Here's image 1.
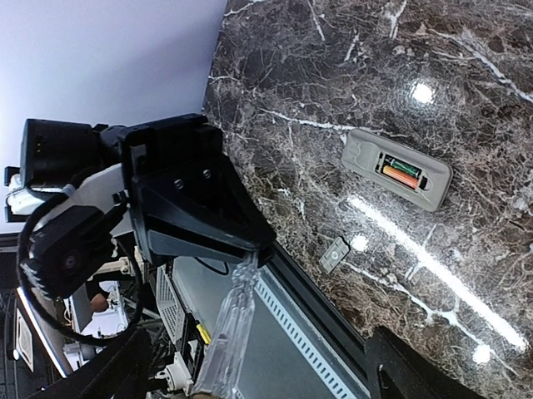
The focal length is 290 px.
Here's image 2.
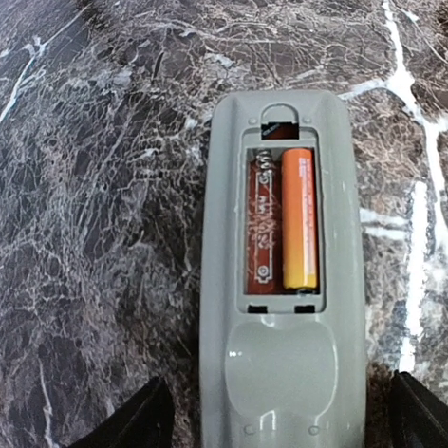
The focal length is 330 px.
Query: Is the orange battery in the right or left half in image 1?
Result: right
